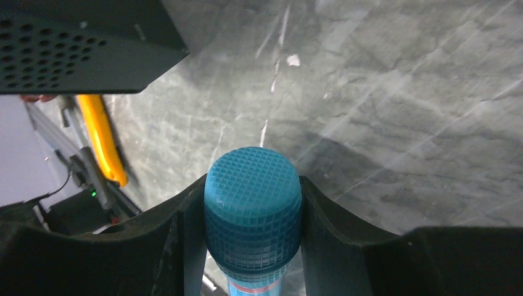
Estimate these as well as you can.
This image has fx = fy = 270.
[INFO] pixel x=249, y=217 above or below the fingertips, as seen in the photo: below
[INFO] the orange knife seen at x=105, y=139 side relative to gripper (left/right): left
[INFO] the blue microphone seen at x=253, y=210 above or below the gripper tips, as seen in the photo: below
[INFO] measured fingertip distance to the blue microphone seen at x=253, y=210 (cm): 4.6
